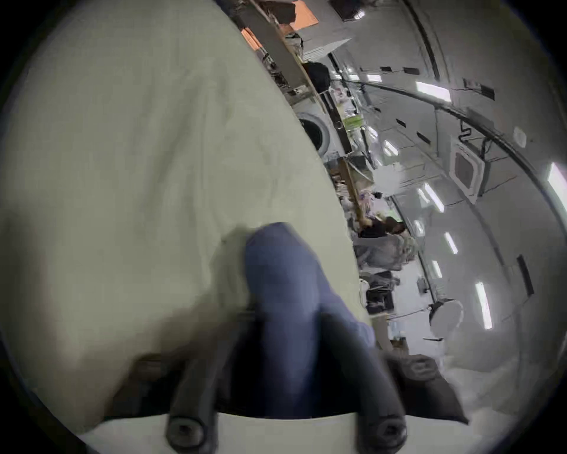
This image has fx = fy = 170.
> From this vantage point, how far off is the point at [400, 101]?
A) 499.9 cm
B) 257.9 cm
A
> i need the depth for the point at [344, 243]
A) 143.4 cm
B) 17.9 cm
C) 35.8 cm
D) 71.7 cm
D
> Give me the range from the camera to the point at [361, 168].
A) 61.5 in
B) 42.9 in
A
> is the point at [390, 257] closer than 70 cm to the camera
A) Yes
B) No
B
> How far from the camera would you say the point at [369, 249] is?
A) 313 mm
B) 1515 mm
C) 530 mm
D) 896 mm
B
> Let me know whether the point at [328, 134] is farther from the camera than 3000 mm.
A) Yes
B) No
B
